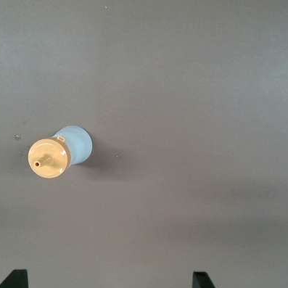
left or right of the gripper, the sauce near (62,152)? Return JSON.
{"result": "left"}

How much more must the gripper move forward for its fingers to be level with the sauce near (62,152)? I need it in mm. Return JSON.
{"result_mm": 213}

